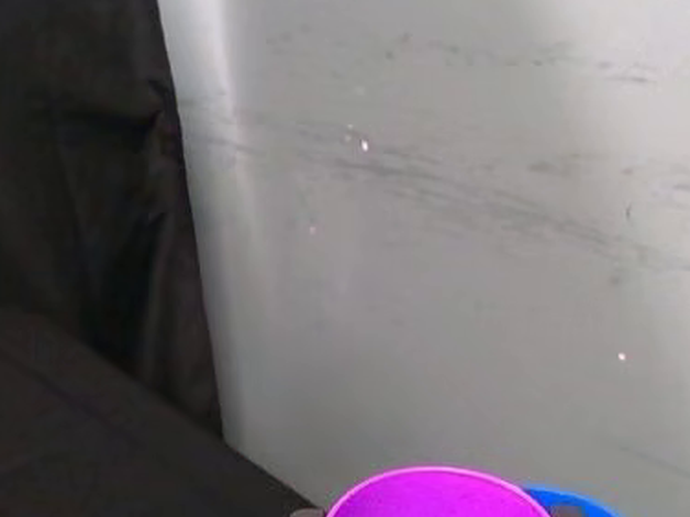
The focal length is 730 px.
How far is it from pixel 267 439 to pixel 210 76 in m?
0.54

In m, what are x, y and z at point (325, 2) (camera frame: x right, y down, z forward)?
(-0.020, -0.274, 0.793)

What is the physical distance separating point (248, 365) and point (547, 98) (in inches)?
24.95

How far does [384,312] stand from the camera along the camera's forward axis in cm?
84.3

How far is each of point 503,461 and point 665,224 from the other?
324 mm

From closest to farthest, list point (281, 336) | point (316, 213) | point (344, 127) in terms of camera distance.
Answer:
point (344, 127) → point (316, 213) → point (281, 336)

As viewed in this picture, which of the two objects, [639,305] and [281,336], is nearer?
[639,305]

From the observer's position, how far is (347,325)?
0.90 metres

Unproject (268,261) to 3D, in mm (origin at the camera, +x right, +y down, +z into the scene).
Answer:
(-101, 5, 981)

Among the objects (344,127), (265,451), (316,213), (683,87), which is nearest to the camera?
(683,87)

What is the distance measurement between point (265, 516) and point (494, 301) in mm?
336

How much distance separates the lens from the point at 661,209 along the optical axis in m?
0.58

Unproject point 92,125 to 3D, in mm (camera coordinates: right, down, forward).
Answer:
(-286, -150, 847)

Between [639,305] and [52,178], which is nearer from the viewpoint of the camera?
[639,305]

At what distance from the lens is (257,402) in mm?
1095

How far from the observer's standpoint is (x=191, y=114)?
1026 millimetres

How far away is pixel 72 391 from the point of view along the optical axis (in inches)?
25.83

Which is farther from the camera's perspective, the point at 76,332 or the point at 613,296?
the point at 76,332

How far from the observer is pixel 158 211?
93.1 cm

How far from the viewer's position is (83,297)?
2.910ft

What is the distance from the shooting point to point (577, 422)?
2.237 feet

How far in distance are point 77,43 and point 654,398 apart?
0.69 meters

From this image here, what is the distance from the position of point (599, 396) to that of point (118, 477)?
42.5 cm
